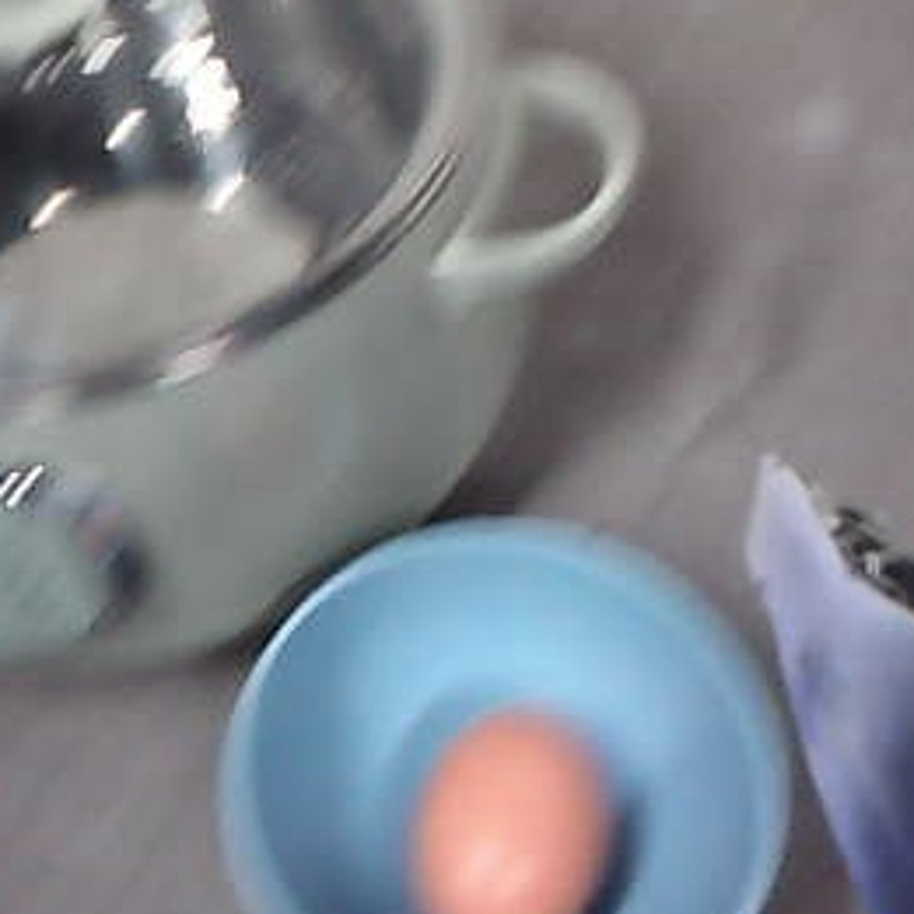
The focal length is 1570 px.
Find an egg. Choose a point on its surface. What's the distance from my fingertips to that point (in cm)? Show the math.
Where the fingertips would meet: pixel (317, 537), depth ≈ 13.4 cm
Egg: pixel (513, 828), depth ≈ 35.7 cm
Ahead = object depth - fingertip depth = 35.7 - 13.4 = 22.3 cm
Right of the fingertips ≈ 4.4 cm
Down from the fingertips ≈ 10.9 cm
Straight-line distance = √(ahead² + right² + down²) = √(22.3² + 4.4² + 10.9²) = 25.2 cm
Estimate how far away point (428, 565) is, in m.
0.389
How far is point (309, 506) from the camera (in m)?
0.382
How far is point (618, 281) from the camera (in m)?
0.509
